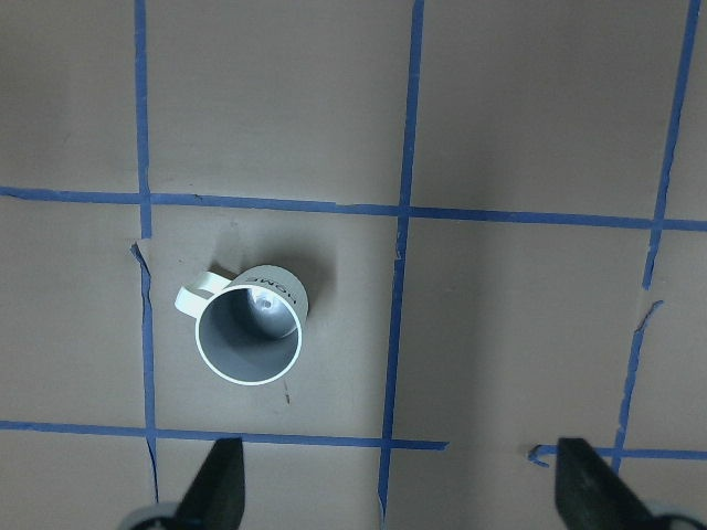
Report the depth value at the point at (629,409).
around 0.519 meters
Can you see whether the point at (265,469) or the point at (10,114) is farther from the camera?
the point at (265,469)
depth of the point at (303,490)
around 0.535 meters
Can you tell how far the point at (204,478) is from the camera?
around 0.121 meters
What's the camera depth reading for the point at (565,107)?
around 0.460 meters
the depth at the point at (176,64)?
around 0.450 meters
